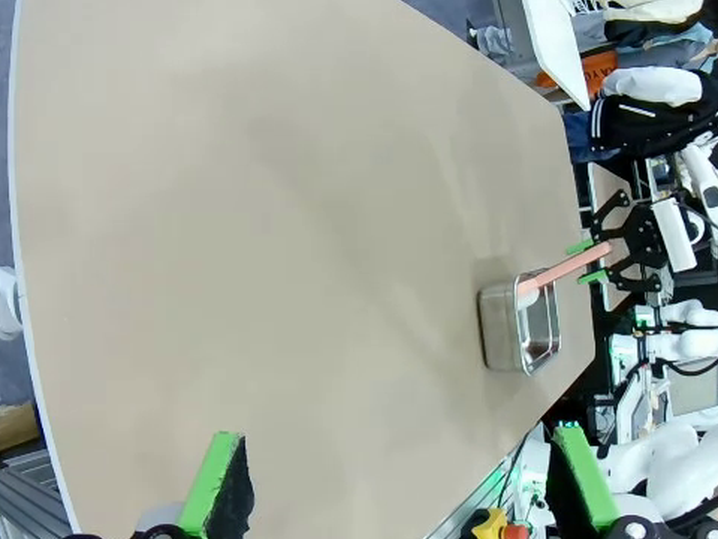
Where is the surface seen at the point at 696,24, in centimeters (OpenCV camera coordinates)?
(187.7, -141.6, 243.8)

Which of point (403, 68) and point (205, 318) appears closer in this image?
point (205, 318)

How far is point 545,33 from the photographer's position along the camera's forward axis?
1.255m

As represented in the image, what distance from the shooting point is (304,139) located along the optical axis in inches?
17.05

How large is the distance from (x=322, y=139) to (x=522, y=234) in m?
0.486

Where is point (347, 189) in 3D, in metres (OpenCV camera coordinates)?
(-0.010, -0.070, 0.474)

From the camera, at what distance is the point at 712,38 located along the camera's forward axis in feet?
8.106

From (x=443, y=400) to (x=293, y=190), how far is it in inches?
11.38

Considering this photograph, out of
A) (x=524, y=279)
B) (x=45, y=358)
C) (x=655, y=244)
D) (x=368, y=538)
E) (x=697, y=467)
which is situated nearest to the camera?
(x=45, y=358)

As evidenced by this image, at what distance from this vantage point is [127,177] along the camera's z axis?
0.980 feet

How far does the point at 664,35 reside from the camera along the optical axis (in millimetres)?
2536

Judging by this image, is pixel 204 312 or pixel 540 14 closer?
pixel 204 312

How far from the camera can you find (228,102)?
1.211 ft

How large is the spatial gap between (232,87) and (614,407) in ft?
6.920

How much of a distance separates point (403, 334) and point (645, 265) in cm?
33.1

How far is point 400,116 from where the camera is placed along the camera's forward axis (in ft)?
1.851

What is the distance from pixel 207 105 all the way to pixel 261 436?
22.9 centimetres

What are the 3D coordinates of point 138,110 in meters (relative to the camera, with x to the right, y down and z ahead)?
(-0.137, -0.099, 0.308)

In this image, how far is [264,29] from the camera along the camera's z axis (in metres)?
0.405

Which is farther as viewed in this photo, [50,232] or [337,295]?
[337,295]

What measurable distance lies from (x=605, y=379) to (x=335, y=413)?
186.5 centimetres

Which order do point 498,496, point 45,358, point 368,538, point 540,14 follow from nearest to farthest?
1. point 45,358
2. point 368,538
3. point 498,496
4. point 540,14

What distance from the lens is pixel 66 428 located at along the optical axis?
248 mm
